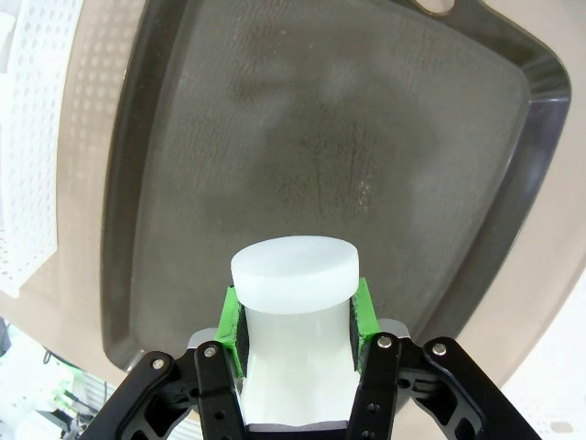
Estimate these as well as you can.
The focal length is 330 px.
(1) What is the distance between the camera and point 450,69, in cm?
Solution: approximately 18.5 cm
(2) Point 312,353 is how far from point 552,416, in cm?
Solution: approximately 45.6 cm
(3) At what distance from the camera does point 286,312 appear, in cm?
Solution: approximately 12.0 cm
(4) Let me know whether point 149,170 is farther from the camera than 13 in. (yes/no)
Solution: no
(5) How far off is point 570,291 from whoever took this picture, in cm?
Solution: approximately 23.8 cm
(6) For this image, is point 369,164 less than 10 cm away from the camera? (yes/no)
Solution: no
